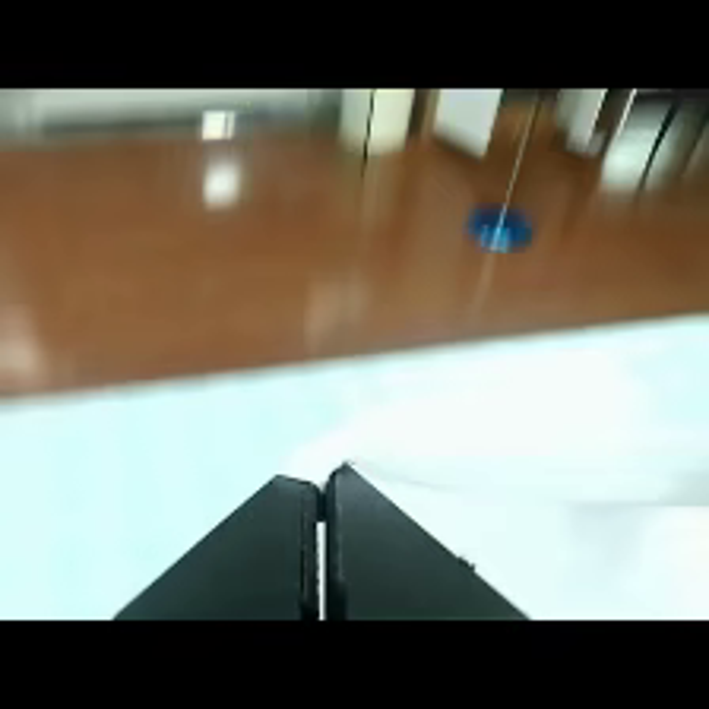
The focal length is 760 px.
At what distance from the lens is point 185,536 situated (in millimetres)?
796

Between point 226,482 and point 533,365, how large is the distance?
1.451ft

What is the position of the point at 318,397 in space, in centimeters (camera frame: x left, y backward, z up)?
(1.6, -94.8, -3.8)

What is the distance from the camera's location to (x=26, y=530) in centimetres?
79.1

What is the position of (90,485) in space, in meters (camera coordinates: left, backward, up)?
(0.264, -0.834, -0.131)

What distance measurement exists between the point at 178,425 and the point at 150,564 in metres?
0.183

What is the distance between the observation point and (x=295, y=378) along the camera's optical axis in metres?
0.968

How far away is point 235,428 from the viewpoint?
0.903 m

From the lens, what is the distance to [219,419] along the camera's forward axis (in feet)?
2.989

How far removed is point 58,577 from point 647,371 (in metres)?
0.774

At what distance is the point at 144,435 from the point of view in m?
0.886

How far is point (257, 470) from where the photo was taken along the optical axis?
0.865m

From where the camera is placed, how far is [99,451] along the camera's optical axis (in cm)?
86.7

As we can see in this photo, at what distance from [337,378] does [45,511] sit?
0.379 meters

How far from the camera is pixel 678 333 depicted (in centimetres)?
108.6

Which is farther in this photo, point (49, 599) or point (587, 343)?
point (587, 343)

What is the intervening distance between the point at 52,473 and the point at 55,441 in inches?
1.78

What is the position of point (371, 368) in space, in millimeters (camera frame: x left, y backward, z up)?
(-54, -991, -3)

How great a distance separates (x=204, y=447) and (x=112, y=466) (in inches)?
4.09

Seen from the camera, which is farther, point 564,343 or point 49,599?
point 564,343
